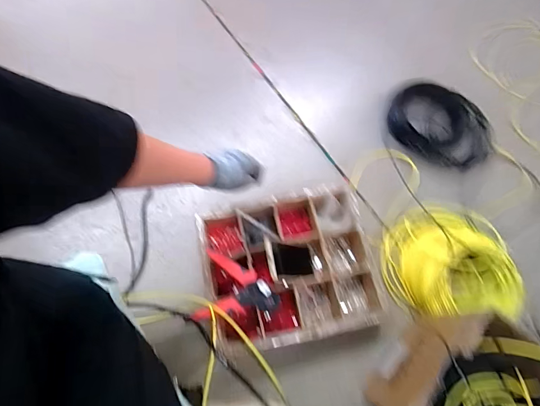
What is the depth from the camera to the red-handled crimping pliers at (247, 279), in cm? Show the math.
Edge pixels: (195, 311), (272, 311)
True span across the view ≈ 14.3 cm
Span in pixels = 272 - 195 = 77 px
Focal length ≈ 330 px
Depth = focal length × true span / span in pixels = 330 × 14.3 / 77 = 61.3 cm
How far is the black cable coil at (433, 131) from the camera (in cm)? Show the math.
Edge pixels: (392, 97), (489, 154)
True span across the view ≈ 28.0 cm
Span in pixels = √((489 - 392)² + (154 - 97)²) = 113 px
Depth = focal length × true span / span in pixels = 330 × 28.0 / 113 = 81.8 cm
